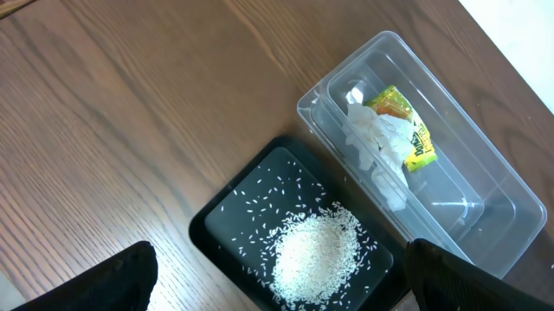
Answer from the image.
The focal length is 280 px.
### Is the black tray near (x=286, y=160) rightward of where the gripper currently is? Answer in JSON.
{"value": true}

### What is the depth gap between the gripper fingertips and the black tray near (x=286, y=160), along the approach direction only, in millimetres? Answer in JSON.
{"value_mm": 297}

